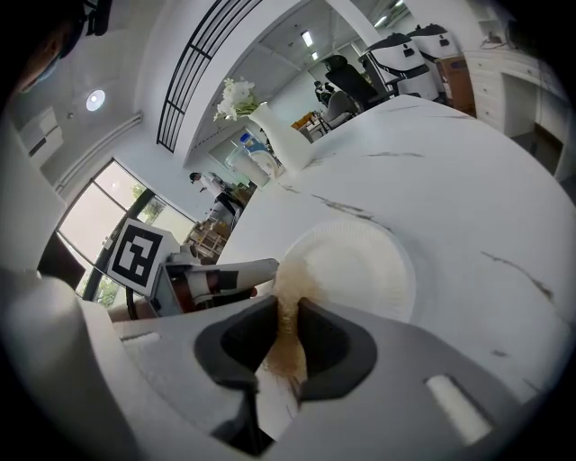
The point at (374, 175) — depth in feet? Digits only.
0.6
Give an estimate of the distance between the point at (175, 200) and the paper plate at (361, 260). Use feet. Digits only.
15.3
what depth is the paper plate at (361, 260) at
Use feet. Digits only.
0.4
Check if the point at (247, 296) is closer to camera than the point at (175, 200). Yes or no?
Yes.
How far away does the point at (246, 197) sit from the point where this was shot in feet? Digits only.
14.1
